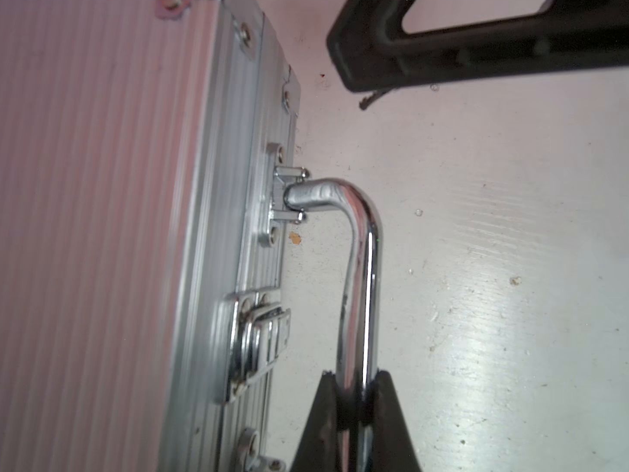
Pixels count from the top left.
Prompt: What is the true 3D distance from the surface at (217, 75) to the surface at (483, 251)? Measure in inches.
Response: Roughly 6.5 inches.

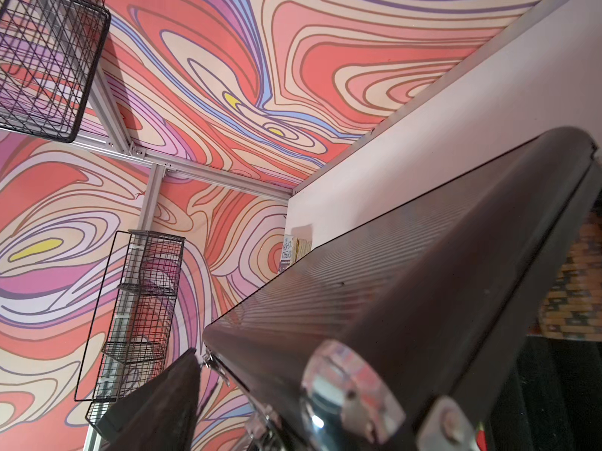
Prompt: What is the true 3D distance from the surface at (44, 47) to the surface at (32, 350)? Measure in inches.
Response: Roughly 22.2 inches.

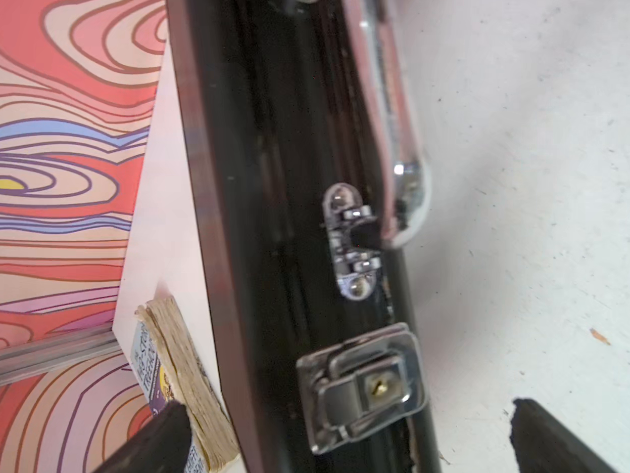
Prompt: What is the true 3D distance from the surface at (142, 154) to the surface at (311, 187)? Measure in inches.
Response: Roughly 19.6 inches.

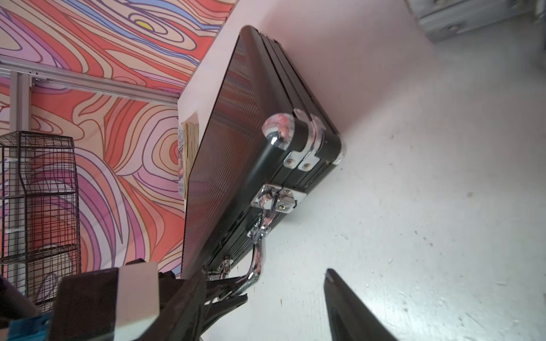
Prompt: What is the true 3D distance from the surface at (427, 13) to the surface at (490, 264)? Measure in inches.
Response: Roughly 6.2 inches.

